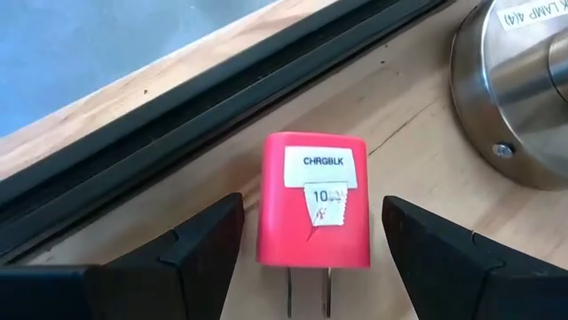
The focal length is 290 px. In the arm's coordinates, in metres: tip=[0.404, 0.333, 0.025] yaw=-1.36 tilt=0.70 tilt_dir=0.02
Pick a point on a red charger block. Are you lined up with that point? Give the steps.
Red charger block: at (312, 200)
Going straight down, the gripper lands at: (312, 212)
Gap right in the image ≈ -0.006 m
Gap up in the image ≈ -0.002 m
Image right, in the arm's axes = (cos(yaw), sin(yaw)) = (cos(-1.36), sin(-1.36)) = (0.209, -0.978)
Image up, in the arm's axes = (-sin(yaw), cos(yaw)) = (0.978, 0.209)
Move = gap right × image right + gap up × image up = -0.006 × (0.209, -0.978) + (-0.002) × (0.978, 0.209) = (-0.003, 0.005) m
New position = tip + move = (0.404, 0.333) + (-0.003, 0.005) = (0.401, 0.338) m
Distance to move = √((-0.003)² + 0.005²) = 0.006 m
Lined up (within 0.02 m)? 0.006 < 0.02, so yes
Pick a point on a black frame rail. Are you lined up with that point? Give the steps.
Black frame rail: at (222, 89)
Going straight down, the gripper lands at: (312, 212)
Gap right in the image ≈ -0.036 m
Gap up in the image ≈ 0.039 m
Image right, in the arm's axes = (cos(yaw), sin(yaw)) = (cos(-1.36), sin(-1.36)) = (0.209, -0.978)
Image up, in the arm's axes = (-sin(yaw), cos(yaw)) = (0.978, 0.209)
Move = gap right × image right + gap up × image up = -0.036 × (0.209, -0.978) + 0.039 × (0.978, 0.209) = (0.031, 0.043) m
New position = tip + move = (0.404, 0.333) + (0.031, 0.043) = (0.435, 0.376) m
Distance to move = √(0.031² + 0.043²) = 0.053 m
Lined up (within 0.02 m)? 0.053 ≥ 0.02, so no
